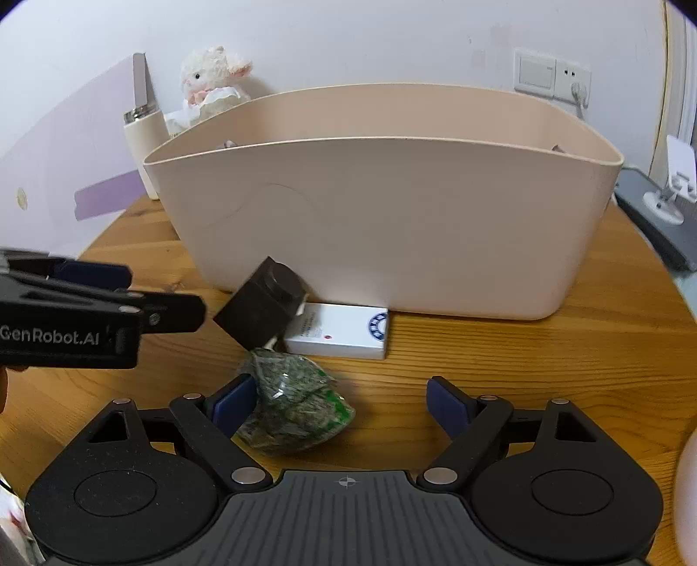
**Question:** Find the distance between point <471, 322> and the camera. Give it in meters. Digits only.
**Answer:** 0.198

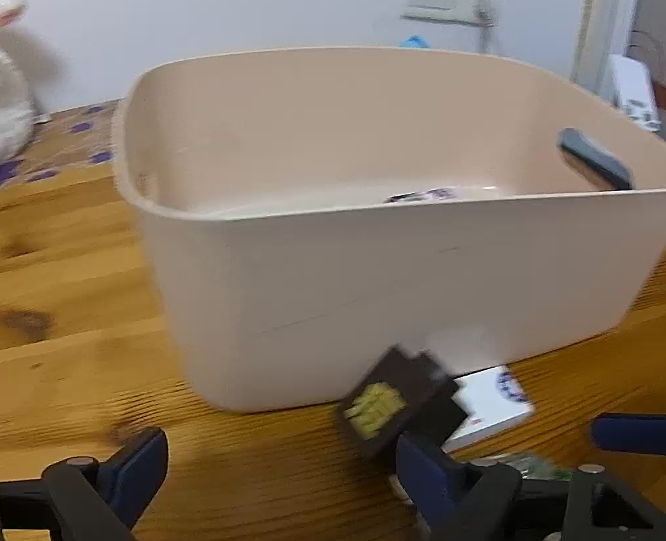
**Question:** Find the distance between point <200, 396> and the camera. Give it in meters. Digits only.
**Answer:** 0.215

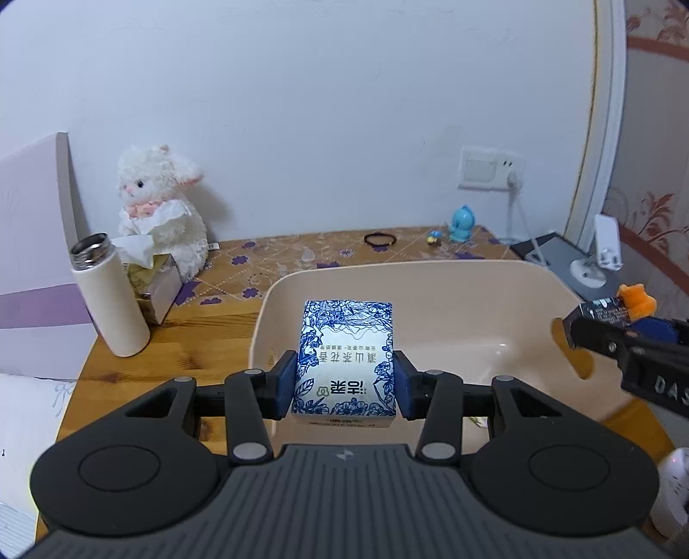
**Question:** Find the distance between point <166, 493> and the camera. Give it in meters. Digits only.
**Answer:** 0.042

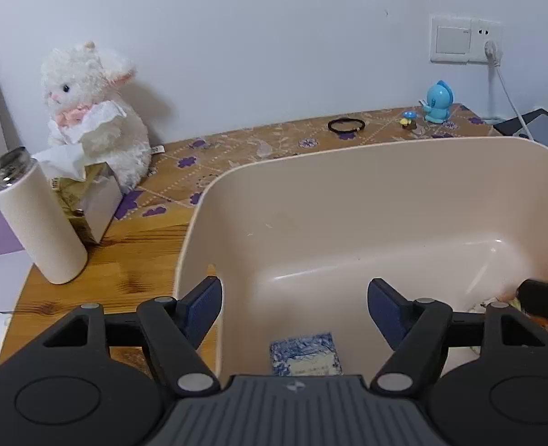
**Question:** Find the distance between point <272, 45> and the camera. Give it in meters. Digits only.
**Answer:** 0.480

